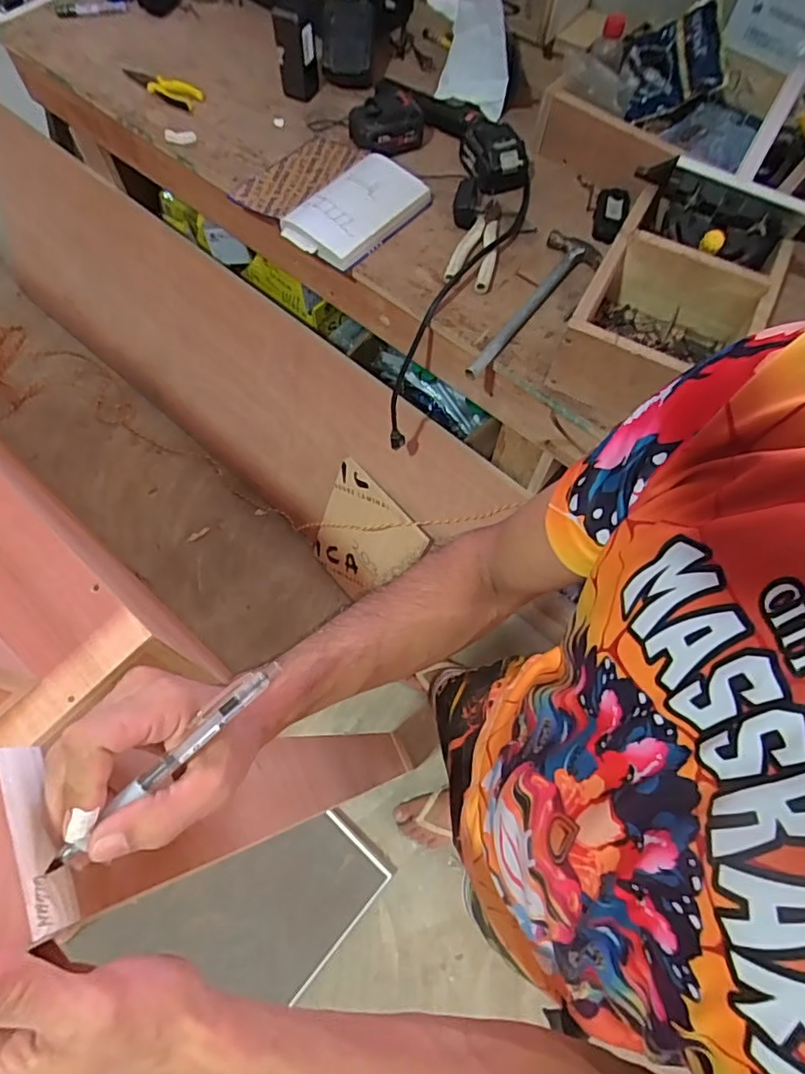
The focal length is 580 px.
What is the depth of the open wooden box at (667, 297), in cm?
76.1
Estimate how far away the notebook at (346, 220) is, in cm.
93.8
